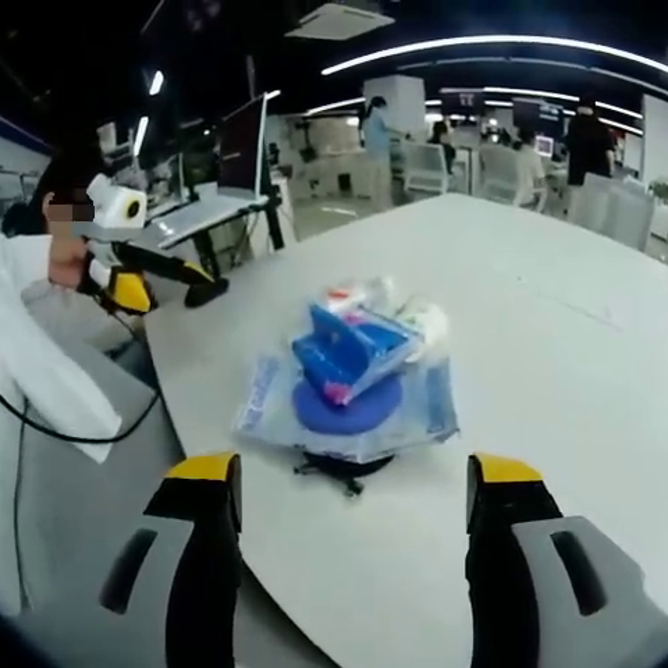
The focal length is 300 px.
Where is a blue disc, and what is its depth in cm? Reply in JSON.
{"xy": [376, 404], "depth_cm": 26.8}
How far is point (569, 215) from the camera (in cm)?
193.5
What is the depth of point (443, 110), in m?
2.74
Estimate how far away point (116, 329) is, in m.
0.66
